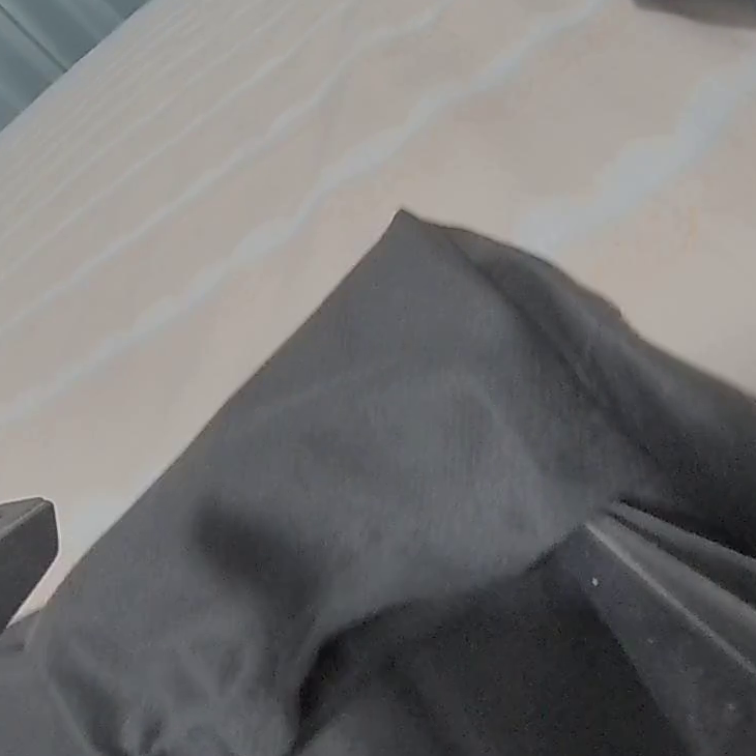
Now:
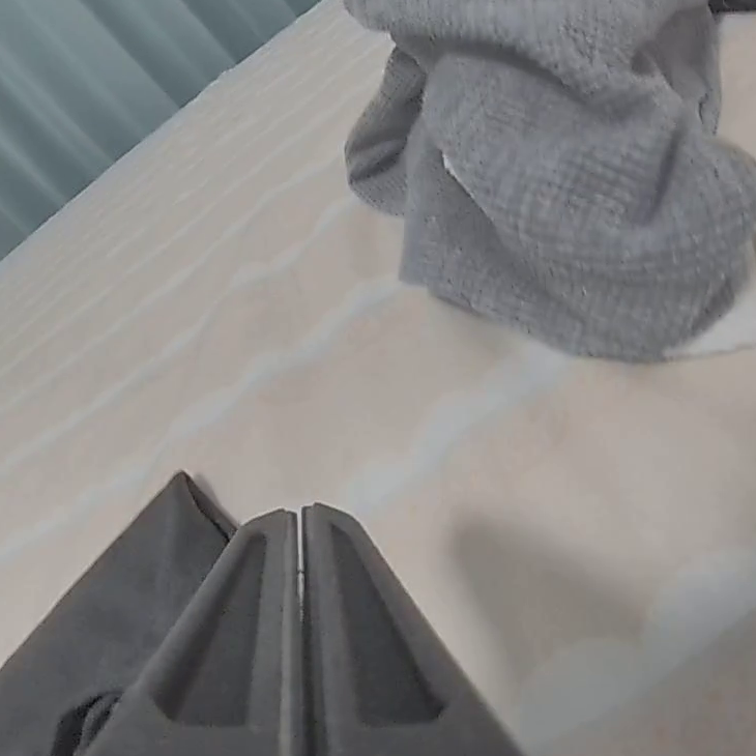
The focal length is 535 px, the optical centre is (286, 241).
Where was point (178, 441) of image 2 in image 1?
[335, 190]
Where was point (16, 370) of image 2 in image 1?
[58, 198]
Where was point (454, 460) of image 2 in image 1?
[737, 127]
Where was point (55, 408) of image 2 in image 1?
[127, 211]
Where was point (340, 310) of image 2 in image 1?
[523, 38]
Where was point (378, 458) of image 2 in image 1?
[642, 140]
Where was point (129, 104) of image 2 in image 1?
out of view
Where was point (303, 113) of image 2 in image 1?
out of view
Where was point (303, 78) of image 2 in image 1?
out of view
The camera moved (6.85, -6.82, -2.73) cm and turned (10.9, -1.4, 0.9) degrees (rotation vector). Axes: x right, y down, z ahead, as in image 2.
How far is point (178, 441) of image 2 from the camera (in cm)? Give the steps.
Match in image 1: (335, 190)
Lens distortion: too large to triangulate
Depth by eye ≈ 21.8 cm
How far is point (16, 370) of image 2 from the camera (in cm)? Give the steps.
Match in image 1: (58, 198)
Lens distortion: too large to triangulate
Depth by eye ≈ 44.3 cm
